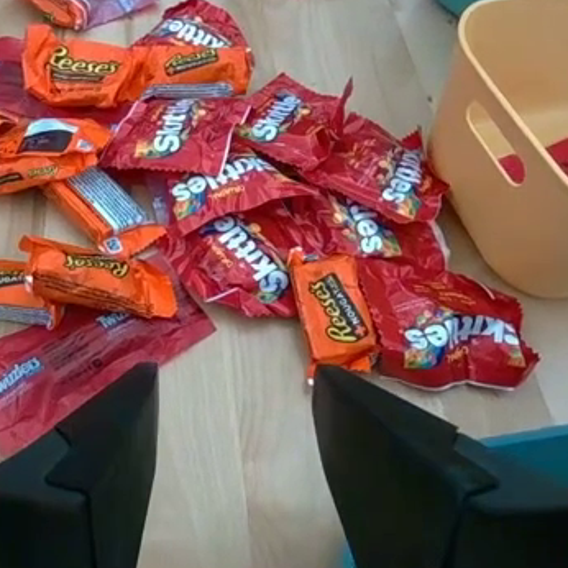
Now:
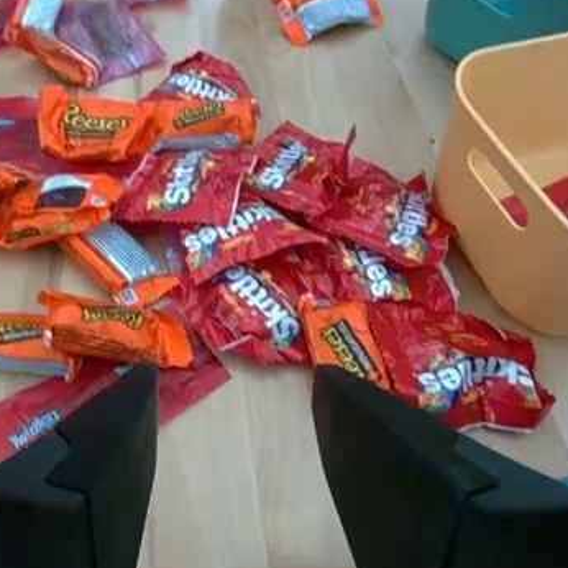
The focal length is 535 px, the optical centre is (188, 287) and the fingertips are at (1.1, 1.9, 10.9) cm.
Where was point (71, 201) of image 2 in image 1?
[56, 145]
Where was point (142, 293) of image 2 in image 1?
[127, 242]
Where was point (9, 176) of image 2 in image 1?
out of view
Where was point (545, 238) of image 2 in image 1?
[542, 196]
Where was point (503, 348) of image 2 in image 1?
[490, 308]
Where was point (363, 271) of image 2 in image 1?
[354, 227]
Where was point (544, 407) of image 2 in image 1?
[527, 366]
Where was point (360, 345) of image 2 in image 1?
[348, 300]
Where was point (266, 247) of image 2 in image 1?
[256, 198]
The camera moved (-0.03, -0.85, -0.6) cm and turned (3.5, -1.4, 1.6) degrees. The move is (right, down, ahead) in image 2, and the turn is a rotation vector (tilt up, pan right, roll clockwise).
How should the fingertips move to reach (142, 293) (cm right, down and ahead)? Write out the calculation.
In image 1: (127, 242)
Lens distortion: small
Without the rotation = (127, 242) rotated by (-3.5, 1.4, -1.6) degrees = (140, 276)
Shift in y = 276 − 293 = -17 px
Pixels from centre = 276 − 287 = -11 px
Depth = (focal length × move down − pixels from centre × move ahead) / shift = (535 × (-0.85) − (-11) × (-0.6)) / (-17) = (-454.75 − 6.6) / (-17) = -461.35 / (-17) = 27.1 cm
Right of the camera = (x − centre x) × depth / focal length = (142 − 188) × 27.1 / 535 = -2.3 cm
Down from the camera = (y − centre y) × depth / focal length = (293 − 287) × 27.1 / 535 = 0.3 cm
From the fingertips = (right, down, depth) − fingertips = (-2.3, 0.3, 27.1) − (1.1, 1.9, 10.9) = (-3.4, -1.6, 16.2) cm
If I closed now, would that point be between the fingertips? no
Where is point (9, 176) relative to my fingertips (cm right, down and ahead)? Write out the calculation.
In image 1: out of view, so can't triangulate
Estimated depth ≈ 31.4 cm
Right of the camera = (x − centre x) × depth / focal length = (9 − 188) × 31.4 / 535 = -10.5 cm
Down from the camera = (y − centre y) × depth / focal length = (176 − 287) × 31.4 / 535 = -6.5 cm
From the fingertips = (right, down, depth) − fingertips = (-10.5, -6.5, 31.4) − (1.1, 1.9, 10.9) = (-11.6, -8.4, 20.5) cm
If I closed now, would that point be between the fingertips? no
